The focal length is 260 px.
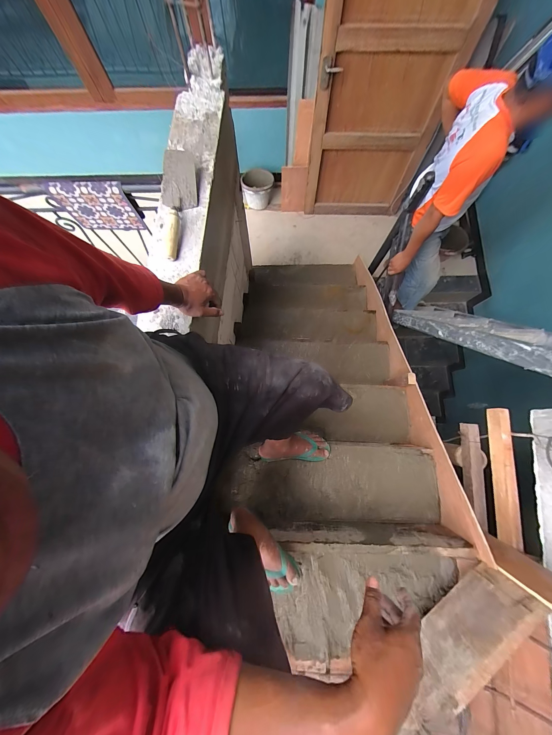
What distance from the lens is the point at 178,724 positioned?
26.5 centimetres

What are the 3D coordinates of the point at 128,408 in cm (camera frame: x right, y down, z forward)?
(-14.5, 4.0, 26.0)

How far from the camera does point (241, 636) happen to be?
1.150 feet

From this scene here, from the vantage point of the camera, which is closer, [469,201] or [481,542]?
[481,542]

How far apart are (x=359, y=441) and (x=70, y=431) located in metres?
1.15

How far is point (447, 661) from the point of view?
0.62 metres

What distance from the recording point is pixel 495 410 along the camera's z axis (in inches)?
35.66

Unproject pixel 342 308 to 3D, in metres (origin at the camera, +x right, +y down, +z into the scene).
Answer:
(0.446, -0.396, 1.764)

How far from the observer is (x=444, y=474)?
0.96 meters

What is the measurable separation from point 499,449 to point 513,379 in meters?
1.82

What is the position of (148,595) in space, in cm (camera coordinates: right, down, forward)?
(-17.8, 31.9, 37.0)

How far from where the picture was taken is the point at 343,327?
1.61 m

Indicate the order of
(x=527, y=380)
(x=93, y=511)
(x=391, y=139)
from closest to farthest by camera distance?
(x=93, y=511) < (x=391, y=139) < (x=527, y=380)

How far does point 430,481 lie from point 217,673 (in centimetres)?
95.8

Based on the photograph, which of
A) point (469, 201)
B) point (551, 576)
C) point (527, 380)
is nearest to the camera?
point (551, 576)

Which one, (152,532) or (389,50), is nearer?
(152,532)

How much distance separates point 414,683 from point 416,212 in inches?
66.81

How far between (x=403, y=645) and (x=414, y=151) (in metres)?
2.56

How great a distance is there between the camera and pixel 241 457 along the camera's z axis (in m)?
1.01

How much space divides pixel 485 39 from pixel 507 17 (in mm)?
89

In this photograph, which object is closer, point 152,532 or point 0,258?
point 0,258

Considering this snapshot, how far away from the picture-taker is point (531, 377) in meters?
2.10

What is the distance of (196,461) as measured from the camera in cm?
37.3
